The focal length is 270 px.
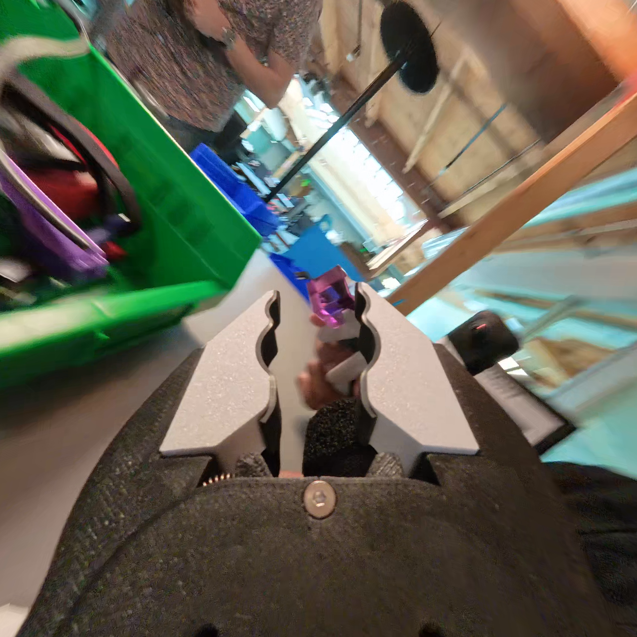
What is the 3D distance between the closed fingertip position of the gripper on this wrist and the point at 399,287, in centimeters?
168.0

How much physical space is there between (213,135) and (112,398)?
134.3 cm

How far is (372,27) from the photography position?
12.373ft

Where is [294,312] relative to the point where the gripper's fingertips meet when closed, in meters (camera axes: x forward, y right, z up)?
(0.376, -0.048, -0.005)

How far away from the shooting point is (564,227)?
356.7cm

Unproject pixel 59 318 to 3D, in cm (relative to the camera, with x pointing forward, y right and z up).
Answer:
(10.4, -10.1, 0.0)

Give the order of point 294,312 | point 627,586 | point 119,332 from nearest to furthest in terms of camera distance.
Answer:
point 119,332
point 627,586
point 294,312

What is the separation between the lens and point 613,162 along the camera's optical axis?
2463 millimetres

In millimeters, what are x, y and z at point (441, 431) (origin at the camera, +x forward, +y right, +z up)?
(65, 30, -28)

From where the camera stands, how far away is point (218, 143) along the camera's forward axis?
188.0cm

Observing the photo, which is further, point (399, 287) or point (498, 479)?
point (399, 287)

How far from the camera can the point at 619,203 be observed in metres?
1.82

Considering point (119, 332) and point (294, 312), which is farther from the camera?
point (294, 312)

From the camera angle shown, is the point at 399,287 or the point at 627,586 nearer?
the point at 627,586

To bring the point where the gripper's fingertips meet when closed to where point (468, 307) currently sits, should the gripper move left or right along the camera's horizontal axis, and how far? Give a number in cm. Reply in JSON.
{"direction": "right", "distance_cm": 243.7}

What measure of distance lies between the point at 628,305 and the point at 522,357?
75.38 inches

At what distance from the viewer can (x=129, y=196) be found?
0.19 metres

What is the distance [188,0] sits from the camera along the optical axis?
76.6 centimetres

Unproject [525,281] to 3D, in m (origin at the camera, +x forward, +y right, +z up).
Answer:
(3.524, 2.732, 0.483)

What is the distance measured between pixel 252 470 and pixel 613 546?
342 mm

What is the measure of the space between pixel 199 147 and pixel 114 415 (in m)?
0.78

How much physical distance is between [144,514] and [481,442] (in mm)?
73

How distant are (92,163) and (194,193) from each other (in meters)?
0.07

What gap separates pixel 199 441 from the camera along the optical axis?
0.06 metres

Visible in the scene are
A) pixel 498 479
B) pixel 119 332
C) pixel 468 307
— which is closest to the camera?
pixel 498 479

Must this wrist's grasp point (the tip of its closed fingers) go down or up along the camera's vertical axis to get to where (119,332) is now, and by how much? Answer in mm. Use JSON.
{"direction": "down", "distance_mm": 24}

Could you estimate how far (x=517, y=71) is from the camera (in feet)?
5.33
